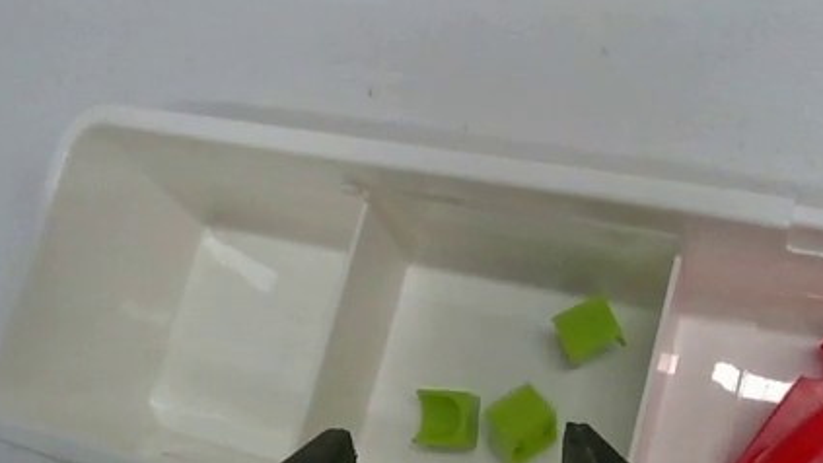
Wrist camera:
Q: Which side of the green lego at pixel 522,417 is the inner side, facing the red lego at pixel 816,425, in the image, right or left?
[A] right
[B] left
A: [A]
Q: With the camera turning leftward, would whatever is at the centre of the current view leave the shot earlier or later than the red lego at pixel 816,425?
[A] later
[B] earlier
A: [A]
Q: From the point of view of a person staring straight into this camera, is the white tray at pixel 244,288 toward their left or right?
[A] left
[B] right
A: [B]
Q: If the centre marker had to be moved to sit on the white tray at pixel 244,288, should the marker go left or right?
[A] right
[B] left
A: [B]
